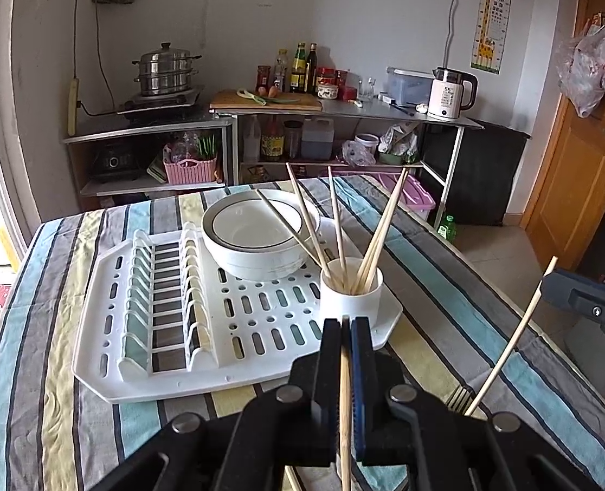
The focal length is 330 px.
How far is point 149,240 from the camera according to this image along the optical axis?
482 mm

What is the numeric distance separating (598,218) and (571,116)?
2.442 ft

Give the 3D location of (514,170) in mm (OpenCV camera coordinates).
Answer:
(1333, -484, 1776)

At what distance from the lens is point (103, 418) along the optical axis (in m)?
0.260

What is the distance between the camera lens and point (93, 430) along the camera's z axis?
246mm

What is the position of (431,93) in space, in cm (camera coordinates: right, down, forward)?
(56.1, -68.4, 129.7)

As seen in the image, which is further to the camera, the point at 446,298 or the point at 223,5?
the point at 223,5

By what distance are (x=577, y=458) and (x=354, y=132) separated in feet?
5.752

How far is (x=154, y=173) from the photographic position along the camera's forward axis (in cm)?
126.4

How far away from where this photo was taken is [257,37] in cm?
139.0

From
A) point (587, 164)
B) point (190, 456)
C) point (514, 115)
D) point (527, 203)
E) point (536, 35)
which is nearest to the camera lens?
point (190, 456)

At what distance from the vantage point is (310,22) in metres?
1.377

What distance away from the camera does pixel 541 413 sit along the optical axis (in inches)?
10.51

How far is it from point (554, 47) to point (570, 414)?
207.1 cm

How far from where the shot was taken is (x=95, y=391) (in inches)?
10.52

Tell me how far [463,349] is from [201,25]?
1.679 meters

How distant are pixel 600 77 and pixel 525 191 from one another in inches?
42.69

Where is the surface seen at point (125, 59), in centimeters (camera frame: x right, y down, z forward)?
(-91.6, -91.0, 130.6)

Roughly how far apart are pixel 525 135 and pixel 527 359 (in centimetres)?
188.6

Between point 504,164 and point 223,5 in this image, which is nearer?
point 223,5

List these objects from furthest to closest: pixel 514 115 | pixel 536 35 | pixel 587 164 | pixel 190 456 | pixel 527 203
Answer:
pixel 527 203
pixel 514 115
pixel 536 35
pixel 587 164
pixel 190 456

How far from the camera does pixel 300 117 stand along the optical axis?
1590 millimetres
